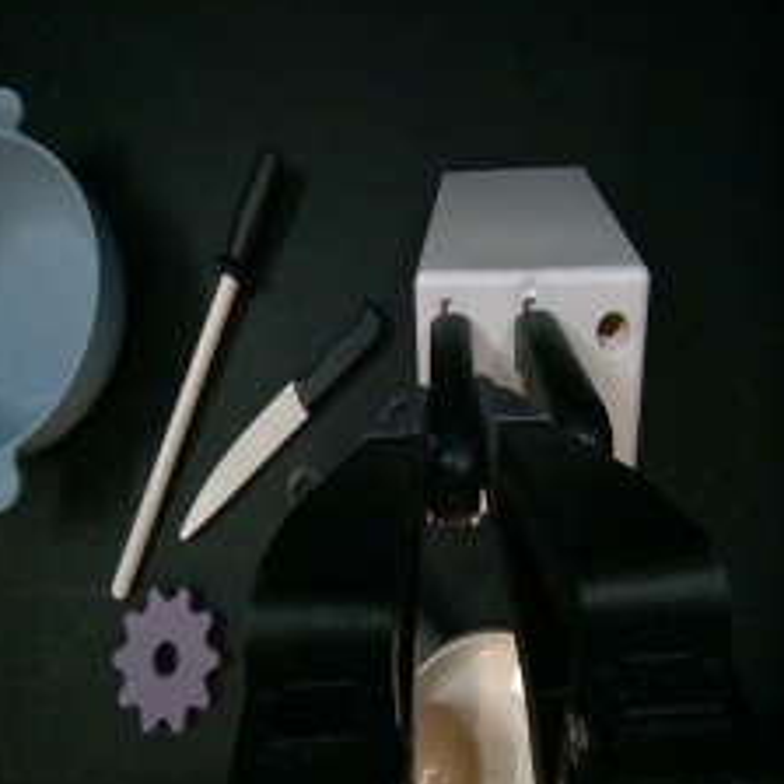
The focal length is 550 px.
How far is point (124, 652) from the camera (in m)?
0.281
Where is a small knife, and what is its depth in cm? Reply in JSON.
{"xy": [299, 400], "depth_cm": 29.0}
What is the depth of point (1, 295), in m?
0.306
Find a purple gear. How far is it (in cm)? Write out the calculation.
Location: (166, 659)
Endpoints: (113, 659), (218, 659)
Span in the image = 218 - 113 = 105 px
Physical span: about 5.5 cm
Depth = focal length * physical span / span in the image = 550 * 5.5 / 105 = 28.8 cm
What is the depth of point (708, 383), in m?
0.291
